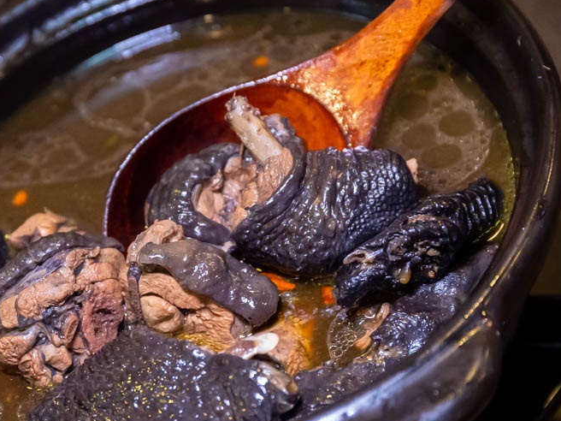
the black chicken meat at (160,398) ↔ the point at (255,149) distance: 4.4 inches
farther from camera (the black chicken meat at (160,398) vs the point at (426,169)): the point at (426,169)
distance camera to the point at (316,27): 19.7 inches
